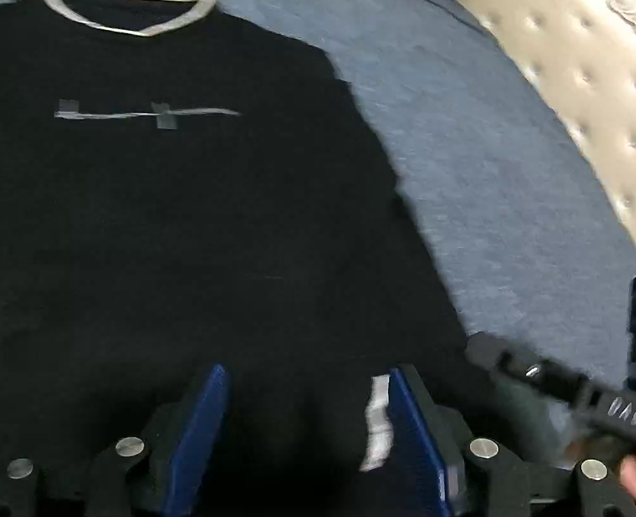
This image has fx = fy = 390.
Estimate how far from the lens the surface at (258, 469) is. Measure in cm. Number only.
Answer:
18
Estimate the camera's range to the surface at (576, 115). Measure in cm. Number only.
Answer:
76
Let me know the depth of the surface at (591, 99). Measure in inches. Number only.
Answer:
28
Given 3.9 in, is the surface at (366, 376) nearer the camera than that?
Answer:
No
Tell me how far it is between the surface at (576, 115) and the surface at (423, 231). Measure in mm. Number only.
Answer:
746
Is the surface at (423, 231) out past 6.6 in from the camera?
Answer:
Yes
